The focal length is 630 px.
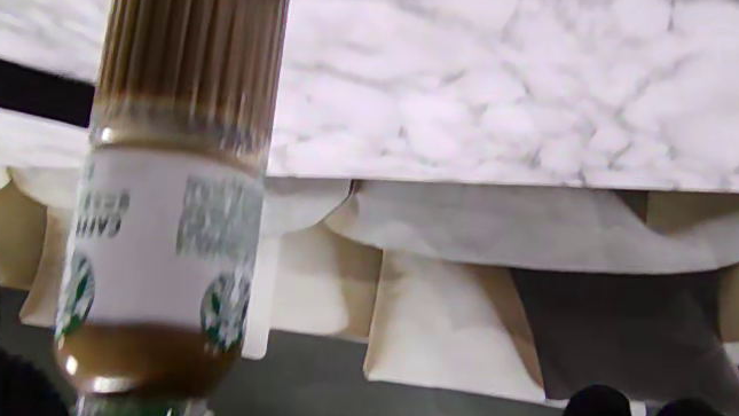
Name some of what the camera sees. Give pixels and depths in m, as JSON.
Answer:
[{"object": "bottle", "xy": [178, 175], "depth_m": 0.175}]

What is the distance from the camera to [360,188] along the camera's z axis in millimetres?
735

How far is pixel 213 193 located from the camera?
180mm

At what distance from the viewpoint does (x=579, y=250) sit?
678 millimetres

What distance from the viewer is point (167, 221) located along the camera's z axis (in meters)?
0.173

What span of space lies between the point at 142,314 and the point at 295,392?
1.905 feet

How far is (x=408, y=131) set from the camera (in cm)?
37.4

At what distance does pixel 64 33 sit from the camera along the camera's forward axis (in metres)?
0.298

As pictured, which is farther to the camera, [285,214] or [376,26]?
[285,214]

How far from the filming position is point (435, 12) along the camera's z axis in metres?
0.236

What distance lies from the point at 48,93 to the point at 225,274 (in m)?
0.236

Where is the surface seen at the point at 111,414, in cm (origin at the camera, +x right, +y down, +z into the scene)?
(-6.5, 5.3, 16.5)

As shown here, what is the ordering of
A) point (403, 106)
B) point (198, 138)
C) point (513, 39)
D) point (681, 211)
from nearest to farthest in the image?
point (198, 138) < point (513, 39) < point (403, 106) < point (681, 211)

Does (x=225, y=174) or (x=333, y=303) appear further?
(x=333, y=303)

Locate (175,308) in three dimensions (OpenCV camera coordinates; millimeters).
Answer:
(-50, 27, 170)

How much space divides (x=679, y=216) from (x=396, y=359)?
358 millimetres

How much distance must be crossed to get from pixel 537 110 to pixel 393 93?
7.5cm

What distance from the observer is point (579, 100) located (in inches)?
11.88
